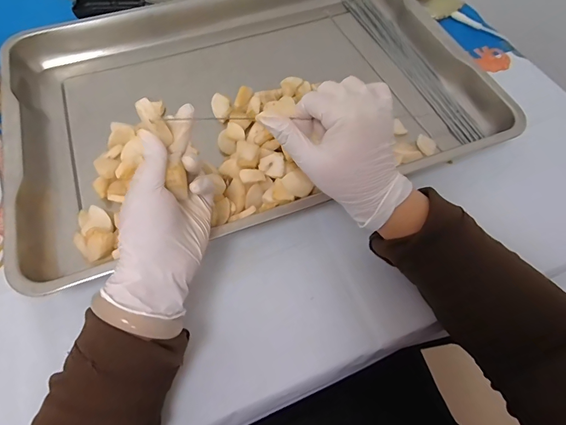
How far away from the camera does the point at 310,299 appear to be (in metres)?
0.392

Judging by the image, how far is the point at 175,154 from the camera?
1.060ft

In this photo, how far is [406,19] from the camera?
56.3cm

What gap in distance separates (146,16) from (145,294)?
456mm

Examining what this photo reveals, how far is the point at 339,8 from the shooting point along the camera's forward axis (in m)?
0.615

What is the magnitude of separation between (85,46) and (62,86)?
0.072 meters

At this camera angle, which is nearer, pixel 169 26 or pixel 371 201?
pixel 371 201

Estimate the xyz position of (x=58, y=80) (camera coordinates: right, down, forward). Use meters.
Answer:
(-0.323, -0.191, 0.513)

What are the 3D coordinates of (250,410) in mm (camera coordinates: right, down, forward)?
(-30, 179, 350)

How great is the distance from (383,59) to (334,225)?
292 millimetres

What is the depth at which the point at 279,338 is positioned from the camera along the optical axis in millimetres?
378

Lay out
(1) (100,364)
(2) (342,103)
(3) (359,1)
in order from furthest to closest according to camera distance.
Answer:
(3) (359,1) → (2) (342,103) → (1) (100,364)

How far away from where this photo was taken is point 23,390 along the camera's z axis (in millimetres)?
348

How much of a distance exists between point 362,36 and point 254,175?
33.4 cm

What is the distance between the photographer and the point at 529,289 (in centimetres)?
34.4

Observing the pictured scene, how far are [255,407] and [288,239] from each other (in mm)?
162

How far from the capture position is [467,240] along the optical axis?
353mm

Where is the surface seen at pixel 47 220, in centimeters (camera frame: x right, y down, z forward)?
(-25.4, 0.9, 39.2)

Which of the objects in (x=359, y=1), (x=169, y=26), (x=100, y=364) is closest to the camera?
(x=100, y=364)

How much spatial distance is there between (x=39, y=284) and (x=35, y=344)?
2.82 inches

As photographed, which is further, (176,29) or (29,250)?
(176,29)

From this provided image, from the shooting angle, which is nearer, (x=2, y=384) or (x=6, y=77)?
(x=2, y=384)

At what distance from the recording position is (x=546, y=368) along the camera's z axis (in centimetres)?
31.7
